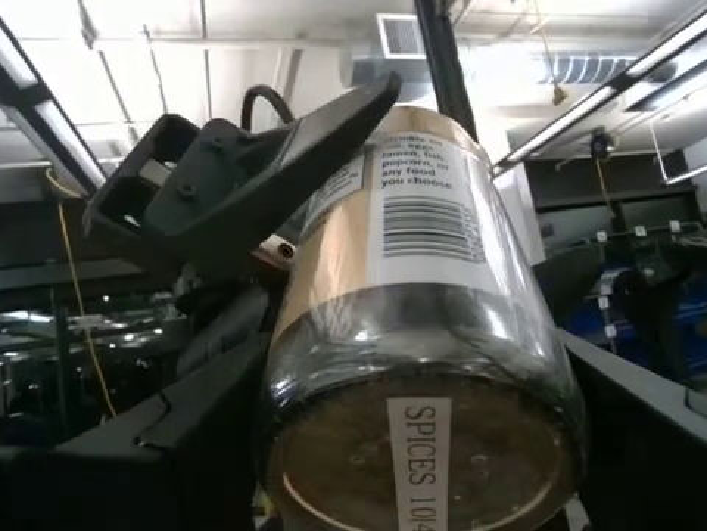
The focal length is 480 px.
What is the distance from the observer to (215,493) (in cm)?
7.7

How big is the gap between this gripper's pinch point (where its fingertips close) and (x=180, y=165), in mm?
100

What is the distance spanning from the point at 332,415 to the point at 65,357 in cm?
451.2

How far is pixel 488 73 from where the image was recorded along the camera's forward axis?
123.60 inches

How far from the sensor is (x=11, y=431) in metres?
3.644

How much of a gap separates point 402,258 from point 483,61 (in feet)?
11.264

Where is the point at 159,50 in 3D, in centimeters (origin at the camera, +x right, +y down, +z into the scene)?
(-120.5, -133.6, 300.5)

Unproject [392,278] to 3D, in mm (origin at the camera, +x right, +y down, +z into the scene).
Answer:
(7, 2, 86)

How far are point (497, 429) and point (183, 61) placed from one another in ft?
11.618

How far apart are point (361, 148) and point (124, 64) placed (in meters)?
3.515

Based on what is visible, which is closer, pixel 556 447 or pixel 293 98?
pixel 556 447

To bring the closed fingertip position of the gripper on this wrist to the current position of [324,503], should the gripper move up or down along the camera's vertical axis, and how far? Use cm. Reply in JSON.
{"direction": "down", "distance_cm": 2.3}

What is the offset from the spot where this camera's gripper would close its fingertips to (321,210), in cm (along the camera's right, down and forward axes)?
(-2.1, -3.4, 0.9)

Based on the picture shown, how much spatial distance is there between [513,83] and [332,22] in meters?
1.268

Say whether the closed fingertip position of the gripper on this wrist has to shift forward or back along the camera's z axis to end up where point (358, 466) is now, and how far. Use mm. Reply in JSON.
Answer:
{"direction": "back", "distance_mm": 27}

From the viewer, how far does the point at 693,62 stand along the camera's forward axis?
3.397 meters

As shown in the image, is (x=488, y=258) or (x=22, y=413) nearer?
(x=488, y=258)

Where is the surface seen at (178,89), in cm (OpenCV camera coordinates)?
(-123.3, -124.7, 341.7)

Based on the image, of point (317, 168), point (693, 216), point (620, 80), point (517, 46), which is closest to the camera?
point (317, 168)

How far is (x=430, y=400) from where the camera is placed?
7.4cm

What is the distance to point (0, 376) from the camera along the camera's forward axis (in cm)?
375.1

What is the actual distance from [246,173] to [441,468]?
4.71 inches

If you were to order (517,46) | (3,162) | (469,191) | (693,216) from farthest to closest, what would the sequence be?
(693,216) > (3,162) > (517,46) > (469,191)

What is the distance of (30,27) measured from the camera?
2584 millimetres

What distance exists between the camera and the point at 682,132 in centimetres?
506.2

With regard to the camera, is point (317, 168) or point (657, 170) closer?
point (317, 168)

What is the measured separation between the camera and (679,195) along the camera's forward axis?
5.356 meters
